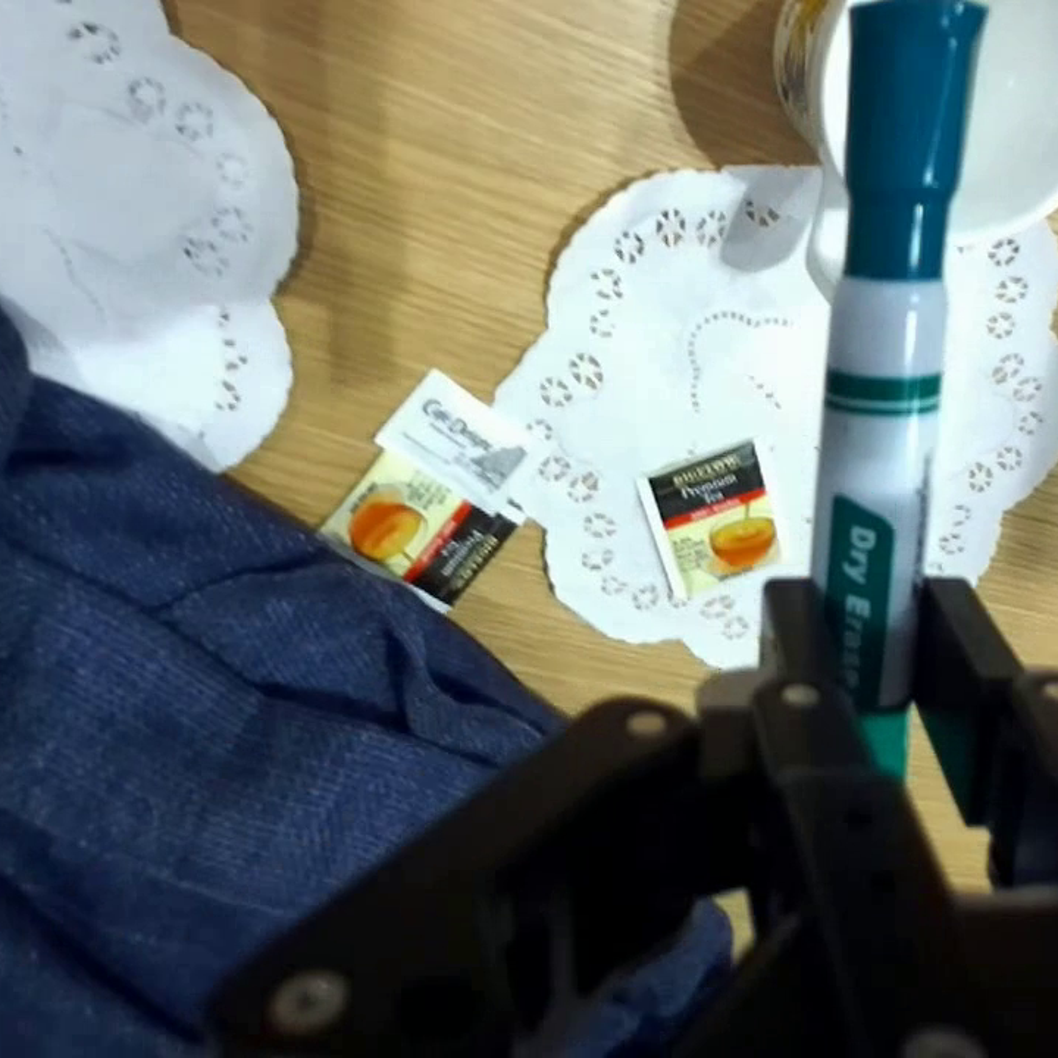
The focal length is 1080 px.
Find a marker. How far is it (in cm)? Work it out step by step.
Position in the image: (891, 457)
Endpoints: (826, 376), (940, 388)
Span in the image = √((940 − 826)² + (388 − 376)²) = 115 px
Real span ≈ 1.6 cm
Depth = focal length × real span ÷ span in the image = 1080 × 1.6 ÷ 115 = 15.0 cm
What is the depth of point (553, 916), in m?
0.102
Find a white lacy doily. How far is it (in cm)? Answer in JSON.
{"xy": [22, 119], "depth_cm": 33.9}
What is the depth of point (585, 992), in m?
0.112
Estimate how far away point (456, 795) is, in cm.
43.8
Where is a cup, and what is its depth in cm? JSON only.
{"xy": [1054, 71], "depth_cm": 33.4}
